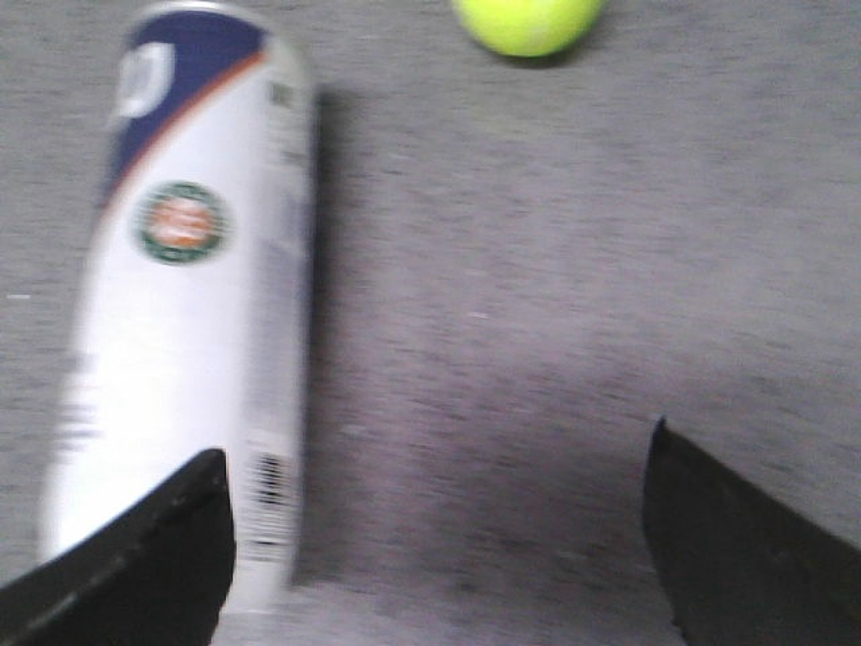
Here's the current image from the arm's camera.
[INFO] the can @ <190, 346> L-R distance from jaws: 77 mm to the left
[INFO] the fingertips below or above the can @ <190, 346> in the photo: below
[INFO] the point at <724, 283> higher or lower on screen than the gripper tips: higher
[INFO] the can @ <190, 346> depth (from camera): 206 mm
